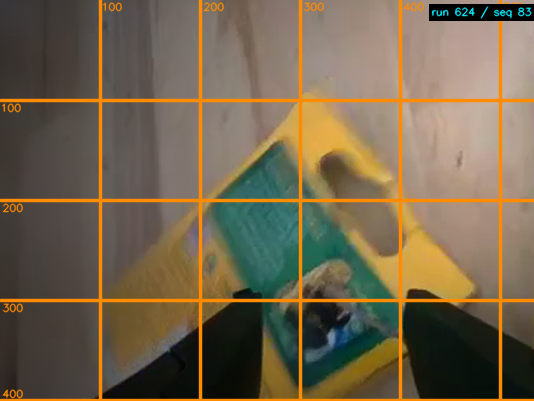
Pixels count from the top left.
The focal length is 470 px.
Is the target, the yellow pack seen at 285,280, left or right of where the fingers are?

Left, I think.

